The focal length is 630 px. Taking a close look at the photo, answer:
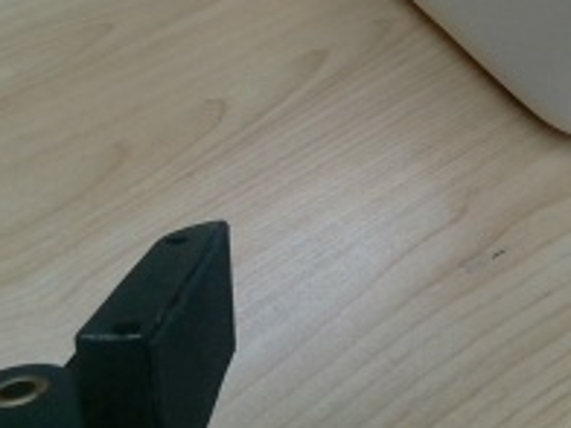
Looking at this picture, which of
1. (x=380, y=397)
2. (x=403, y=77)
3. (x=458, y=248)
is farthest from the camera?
(x=403, y=77)

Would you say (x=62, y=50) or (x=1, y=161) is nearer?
(x=1, y=161)

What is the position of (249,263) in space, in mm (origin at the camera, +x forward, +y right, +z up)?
(223, -12, -17)

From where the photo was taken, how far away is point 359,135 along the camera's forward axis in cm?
25.0

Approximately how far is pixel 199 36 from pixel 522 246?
16.0cm

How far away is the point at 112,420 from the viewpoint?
0.07 metres

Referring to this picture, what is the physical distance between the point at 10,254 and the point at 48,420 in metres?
0.17

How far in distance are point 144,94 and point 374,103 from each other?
9.2 centimetres

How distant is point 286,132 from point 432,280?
0.08 metres

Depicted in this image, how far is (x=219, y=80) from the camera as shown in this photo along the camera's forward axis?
10.45 inches

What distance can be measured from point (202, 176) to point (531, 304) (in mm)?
128

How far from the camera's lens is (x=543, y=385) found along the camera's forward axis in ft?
0.65

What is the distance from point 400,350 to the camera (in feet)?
0.68

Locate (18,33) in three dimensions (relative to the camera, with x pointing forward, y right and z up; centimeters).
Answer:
(28.0, -11.1, 7.6)

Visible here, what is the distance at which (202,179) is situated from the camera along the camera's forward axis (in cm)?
24.0

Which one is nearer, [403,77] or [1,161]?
[1,161]

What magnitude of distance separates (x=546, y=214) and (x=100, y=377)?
199 millimetres

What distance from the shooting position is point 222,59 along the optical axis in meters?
0.27

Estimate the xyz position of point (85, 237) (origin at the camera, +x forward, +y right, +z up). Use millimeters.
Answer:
(228, -69, -8)

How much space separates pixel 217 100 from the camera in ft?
0.85

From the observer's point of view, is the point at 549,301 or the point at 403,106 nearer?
the point at 549,301

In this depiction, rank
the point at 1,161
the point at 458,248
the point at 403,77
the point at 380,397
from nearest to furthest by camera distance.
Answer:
the point at 380,397 < the point at 458,248 < the point at 1,161 < the point at 403,77

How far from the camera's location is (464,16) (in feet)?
0.81
